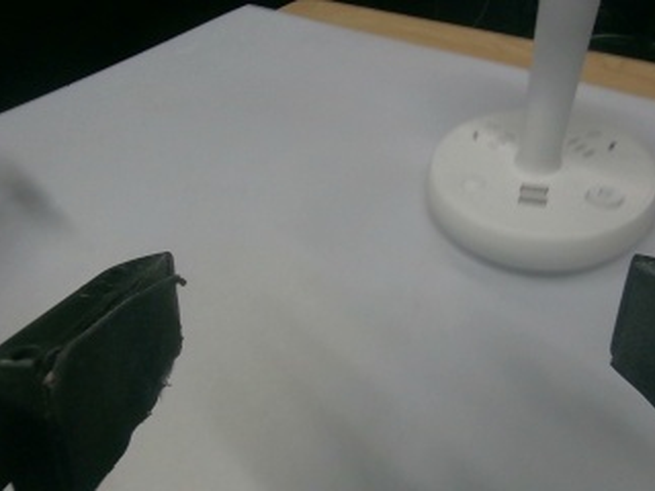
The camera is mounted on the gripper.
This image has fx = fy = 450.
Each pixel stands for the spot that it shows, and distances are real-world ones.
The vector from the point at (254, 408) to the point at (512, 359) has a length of 0.116 m.
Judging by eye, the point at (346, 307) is 0.227 m from the camera.
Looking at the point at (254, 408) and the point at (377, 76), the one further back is the point at (377, 76).
